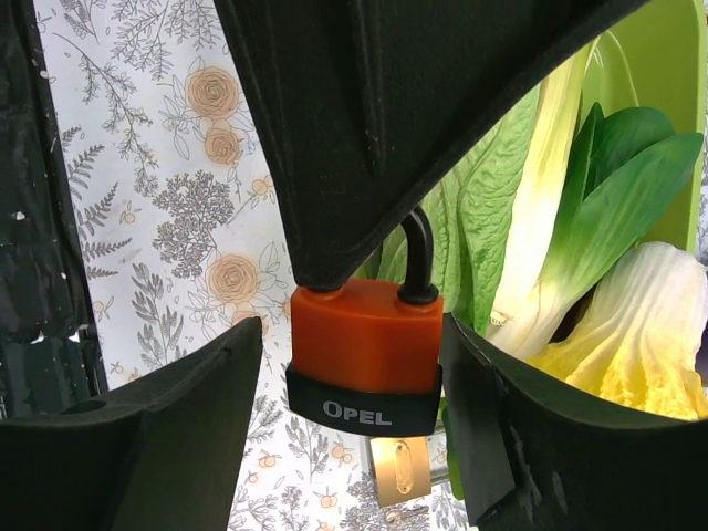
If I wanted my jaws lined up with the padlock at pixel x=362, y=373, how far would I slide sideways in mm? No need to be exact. Close to 4 millimeters to the right.
